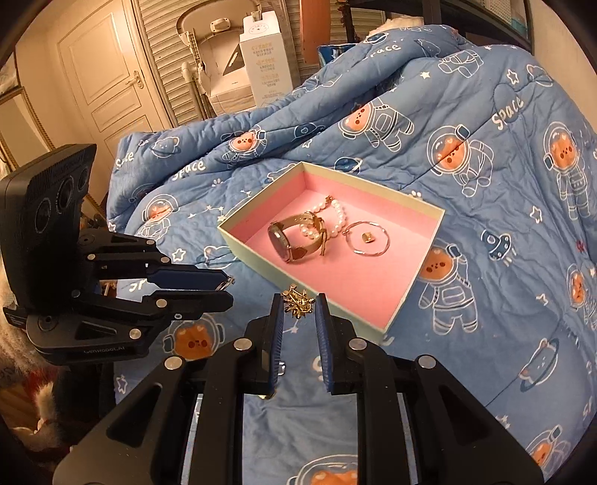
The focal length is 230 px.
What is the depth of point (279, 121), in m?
0.347
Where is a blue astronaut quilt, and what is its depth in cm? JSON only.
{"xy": [419, 112], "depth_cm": 24.2}
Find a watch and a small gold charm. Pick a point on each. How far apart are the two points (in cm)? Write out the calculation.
Watch: at (291, 253), depth ≈ 23.8 cm
Small gold charm: at (299, 303), depth ≈ 12.5 cm
Difference across the image ≈ 2.4 cm
Depth difference = 23.8 − 12.5 = 11.3 cm
Straight-line distance = √(difference across the image² + depth difference²) = √(2.4² + 11.3²) = 11.6 cm
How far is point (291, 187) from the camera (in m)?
0.311
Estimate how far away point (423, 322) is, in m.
0.182
